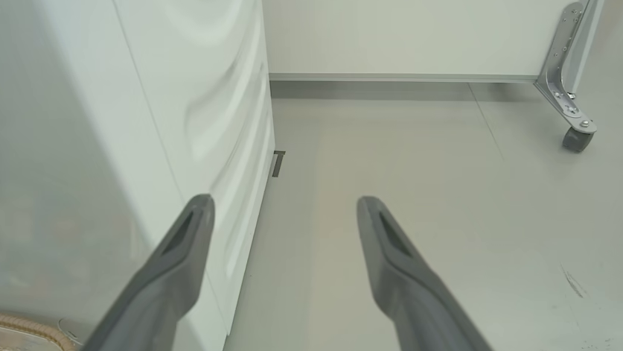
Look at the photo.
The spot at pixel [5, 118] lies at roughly 6.9 in from the camera.
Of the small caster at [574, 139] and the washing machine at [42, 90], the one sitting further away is the small caster.
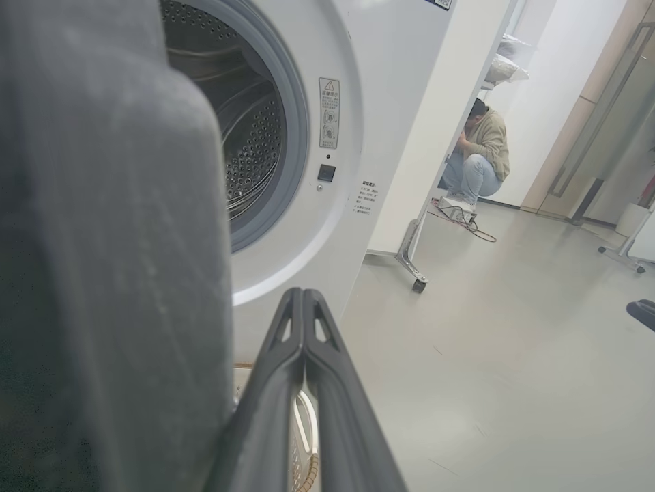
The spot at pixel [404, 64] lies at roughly 14.1 in from the camera.
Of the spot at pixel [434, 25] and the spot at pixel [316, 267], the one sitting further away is the spot at pixel [316, 267].
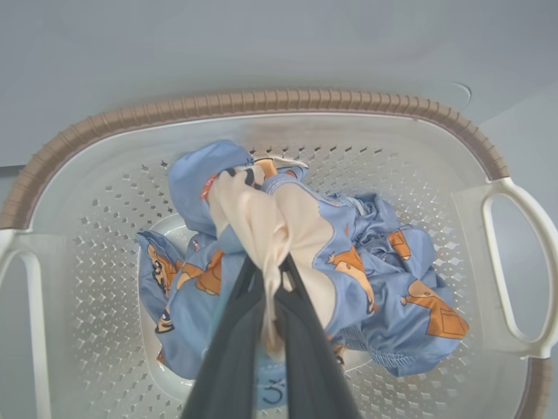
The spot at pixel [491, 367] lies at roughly 7.8 in from the camera.
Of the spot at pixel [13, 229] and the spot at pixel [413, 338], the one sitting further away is the spot at pixel [413, 338].
